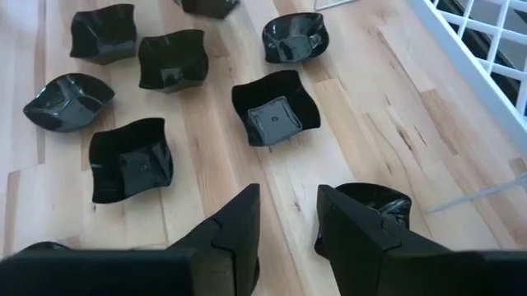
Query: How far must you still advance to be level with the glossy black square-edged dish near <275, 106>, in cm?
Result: around 24.7 centimeters
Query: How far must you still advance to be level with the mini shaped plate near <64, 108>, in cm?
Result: around 23.4 centimeters
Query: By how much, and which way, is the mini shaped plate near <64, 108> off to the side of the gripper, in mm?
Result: left: 261 millimeters
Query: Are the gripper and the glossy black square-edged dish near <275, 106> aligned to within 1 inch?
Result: yes
